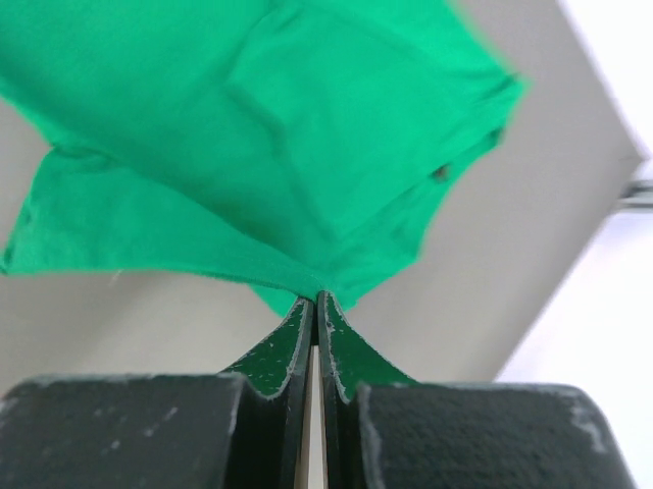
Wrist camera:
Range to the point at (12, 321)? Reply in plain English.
The camera is separated from the point at (12, 321) by 25.1 cm.
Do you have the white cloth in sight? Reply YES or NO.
NO
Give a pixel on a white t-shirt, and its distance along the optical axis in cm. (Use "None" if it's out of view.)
None
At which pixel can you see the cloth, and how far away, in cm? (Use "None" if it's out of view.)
(266, 153), 29.5 cm
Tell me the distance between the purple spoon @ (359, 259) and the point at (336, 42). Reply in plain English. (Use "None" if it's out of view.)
None
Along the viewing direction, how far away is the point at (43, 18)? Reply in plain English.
The point at (43, 18) has a depth from the camera of 23.5 cm.
